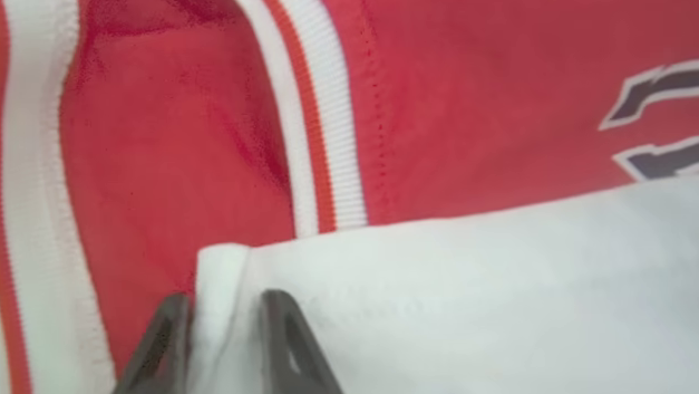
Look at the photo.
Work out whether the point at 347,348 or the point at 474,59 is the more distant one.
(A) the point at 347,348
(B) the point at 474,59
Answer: B
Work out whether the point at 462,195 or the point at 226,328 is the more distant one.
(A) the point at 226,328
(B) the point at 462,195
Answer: B
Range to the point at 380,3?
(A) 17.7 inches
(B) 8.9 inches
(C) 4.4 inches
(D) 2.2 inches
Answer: C
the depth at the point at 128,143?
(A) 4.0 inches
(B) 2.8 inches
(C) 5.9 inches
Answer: A
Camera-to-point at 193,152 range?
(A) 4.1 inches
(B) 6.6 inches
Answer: A
